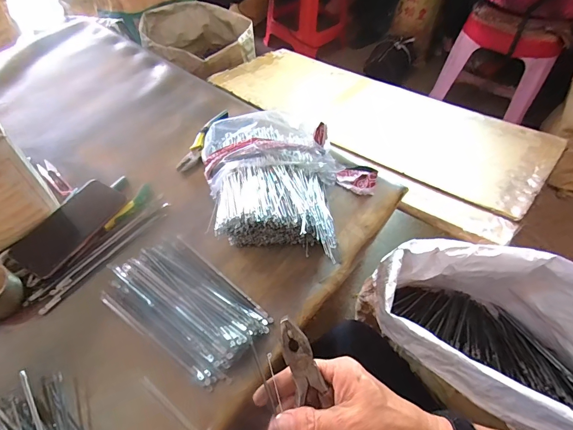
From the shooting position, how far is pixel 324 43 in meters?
1.992

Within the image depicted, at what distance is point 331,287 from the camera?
1.592 feet

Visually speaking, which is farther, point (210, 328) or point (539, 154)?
point (539, 154)

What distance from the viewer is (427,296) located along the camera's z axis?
2.694 feet

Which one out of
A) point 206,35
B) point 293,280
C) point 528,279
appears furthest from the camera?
point 206,35

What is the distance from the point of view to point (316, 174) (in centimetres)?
53.6

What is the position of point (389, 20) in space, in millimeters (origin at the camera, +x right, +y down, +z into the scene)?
(579, -1097, 2023)

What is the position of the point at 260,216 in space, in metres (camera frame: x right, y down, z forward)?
(-0.033, 0.001, 0.460)

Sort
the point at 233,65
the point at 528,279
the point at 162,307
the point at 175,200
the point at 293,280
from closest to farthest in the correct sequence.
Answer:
the point at 162,307 → the point at 293,280 → the point at 175,200 → the point at 528,279 → the point at 233,65

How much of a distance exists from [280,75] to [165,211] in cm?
77.6

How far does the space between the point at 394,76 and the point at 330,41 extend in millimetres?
435

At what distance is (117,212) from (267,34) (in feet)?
5.863

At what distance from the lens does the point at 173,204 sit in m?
0.557

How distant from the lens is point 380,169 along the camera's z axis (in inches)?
32.30

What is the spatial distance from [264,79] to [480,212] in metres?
0.759

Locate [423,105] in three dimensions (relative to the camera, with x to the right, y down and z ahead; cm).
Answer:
(40.7, -32.6, 107.0)

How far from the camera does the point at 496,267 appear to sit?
583 mm

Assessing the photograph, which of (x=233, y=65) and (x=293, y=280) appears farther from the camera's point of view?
(x=233, y=65)

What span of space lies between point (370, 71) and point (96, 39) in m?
1.397

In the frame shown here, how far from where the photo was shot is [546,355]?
70.6cm

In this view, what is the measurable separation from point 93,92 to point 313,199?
1.717 ft

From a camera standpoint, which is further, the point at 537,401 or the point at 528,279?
the point at 528,279

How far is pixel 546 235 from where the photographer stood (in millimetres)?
1492
